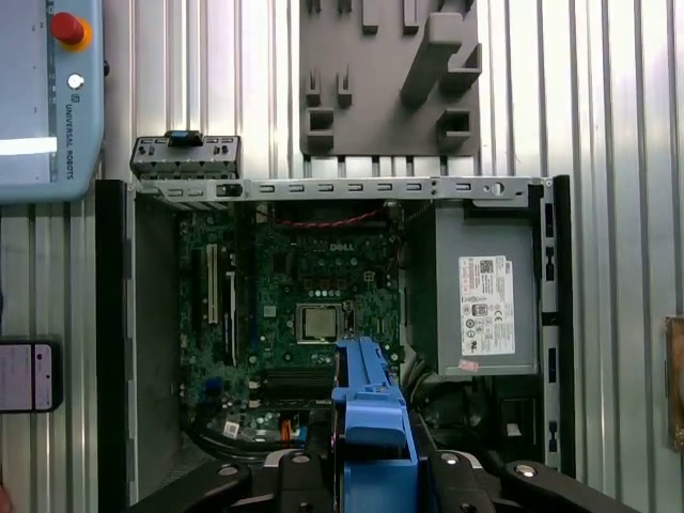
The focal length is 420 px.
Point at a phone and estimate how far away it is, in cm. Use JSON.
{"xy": [29, 362], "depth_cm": 46.5}
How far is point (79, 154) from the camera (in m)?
0.441
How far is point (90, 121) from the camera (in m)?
0.441
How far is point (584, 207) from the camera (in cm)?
49.8
